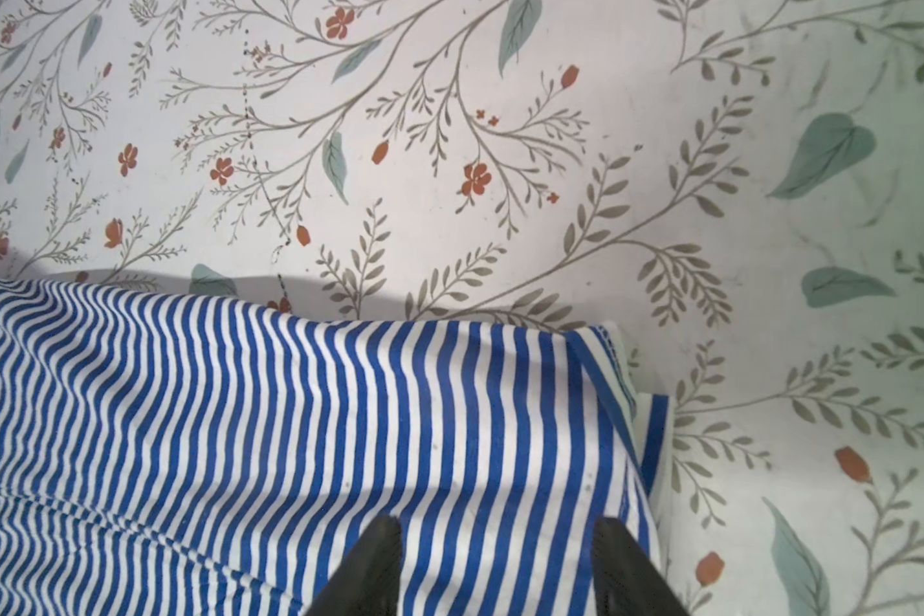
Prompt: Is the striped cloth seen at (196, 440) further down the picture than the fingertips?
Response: no

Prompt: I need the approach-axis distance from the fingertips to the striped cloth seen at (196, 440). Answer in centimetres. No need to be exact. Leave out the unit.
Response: 9

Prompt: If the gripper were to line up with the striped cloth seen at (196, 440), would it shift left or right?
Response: left

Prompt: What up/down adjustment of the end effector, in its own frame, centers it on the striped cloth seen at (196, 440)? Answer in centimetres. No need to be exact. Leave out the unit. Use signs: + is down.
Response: 6

